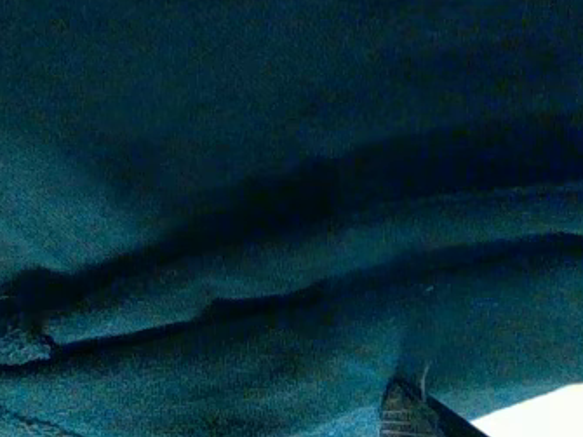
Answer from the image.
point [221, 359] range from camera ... 98 mm
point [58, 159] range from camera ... 80 mm
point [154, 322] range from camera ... 94 mm
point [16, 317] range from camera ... 89 mm
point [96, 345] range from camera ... 95 mm
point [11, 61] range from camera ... 72 mm
